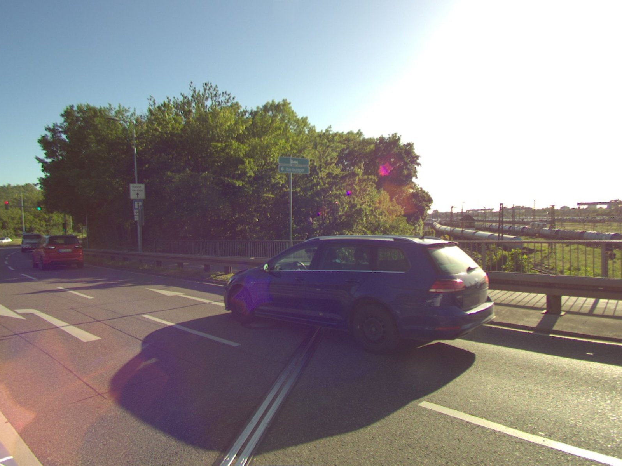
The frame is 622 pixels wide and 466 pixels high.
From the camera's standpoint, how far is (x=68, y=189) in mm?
30364

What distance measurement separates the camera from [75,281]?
1328 cm

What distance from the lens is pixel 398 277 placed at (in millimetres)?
4782

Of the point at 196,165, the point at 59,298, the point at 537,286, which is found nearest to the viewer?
the point at 537,286

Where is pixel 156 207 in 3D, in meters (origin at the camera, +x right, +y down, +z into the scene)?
(-10.34, -1.65, 25.22)

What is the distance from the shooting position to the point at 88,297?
952 cm

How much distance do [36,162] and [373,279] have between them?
132 feet

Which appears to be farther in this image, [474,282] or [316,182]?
[316,182]

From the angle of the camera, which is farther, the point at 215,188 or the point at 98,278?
the point at 215,188

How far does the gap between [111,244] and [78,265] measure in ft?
59.8

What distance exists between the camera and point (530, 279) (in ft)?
13.2

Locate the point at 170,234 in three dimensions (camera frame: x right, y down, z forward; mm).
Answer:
(-9064, 71, 24448)

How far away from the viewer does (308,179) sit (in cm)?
1989

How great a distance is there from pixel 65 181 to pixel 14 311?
27.2m

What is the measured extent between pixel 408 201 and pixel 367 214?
3416 cm

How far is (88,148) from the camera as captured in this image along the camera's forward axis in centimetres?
3171

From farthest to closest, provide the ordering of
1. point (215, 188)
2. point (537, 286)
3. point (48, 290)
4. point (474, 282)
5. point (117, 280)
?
point (215, 188)
point (117, 280)
point (48, 290)
point (474, 282)
point (537, 286)

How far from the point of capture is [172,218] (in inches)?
940

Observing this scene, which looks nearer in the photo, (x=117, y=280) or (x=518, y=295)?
(x=518, y=295)

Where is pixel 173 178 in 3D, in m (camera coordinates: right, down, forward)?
(-7.44, -2.86, 20.55)

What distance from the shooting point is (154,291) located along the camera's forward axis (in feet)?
33.7

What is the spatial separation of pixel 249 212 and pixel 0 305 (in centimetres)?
1639

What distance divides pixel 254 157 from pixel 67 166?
24.7 m
